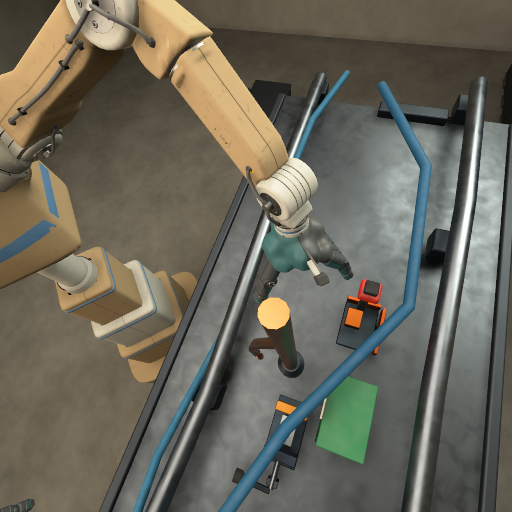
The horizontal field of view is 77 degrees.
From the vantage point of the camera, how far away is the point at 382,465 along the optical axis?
916mm

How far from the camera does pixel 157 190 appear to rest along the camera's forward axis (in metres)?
2.431

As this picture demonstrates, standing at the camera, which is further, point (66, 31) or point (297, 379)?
point (297, 379)

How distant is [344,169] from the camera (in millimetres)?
1343

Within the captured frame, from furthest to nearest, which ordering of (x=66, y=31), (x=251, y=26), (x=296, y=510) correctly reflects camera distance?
(x=251, y=26)
(x=296, y=510)
(x=66, y=31)

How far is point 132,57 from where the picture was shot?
10.325ft

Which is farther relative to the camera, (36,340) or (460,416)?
(36,340)

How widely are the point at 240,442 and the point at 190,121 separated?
244.3cm

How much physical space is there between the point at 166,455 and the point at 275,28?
338.1 cm

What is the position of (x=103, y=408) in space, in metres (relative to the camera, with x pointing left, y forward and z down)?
(0.869, 1.839, 0.869)

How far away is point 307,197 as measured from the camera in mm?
480

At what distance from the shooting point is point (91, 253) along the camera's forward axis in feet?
3.703

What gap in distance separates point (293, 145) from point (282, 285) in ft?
1.821

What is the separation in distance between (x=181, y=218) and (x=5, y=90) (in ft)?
5.854

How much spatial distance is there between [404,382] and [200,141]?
2.239 metres

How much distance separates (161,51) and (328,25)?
3.045 meters

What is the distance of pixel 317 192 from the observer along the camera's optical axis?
4.315 feet

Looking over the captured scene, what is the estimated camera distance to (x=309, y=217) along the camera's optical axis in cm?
58.1

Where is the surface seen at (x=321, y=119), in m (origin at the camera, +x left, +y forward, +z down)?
(-0.299, 1.471, -0.622)

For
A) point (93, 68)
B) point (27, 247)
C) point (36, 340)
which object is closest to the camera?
point (93, 68)

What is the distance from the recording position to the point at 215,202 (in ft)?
7.594

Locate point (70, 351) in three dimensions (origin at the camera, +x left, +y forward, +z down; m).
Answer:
(1.153, 2.005, 0.594)

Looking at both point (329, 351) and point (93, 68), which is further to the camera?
point (329, 351)
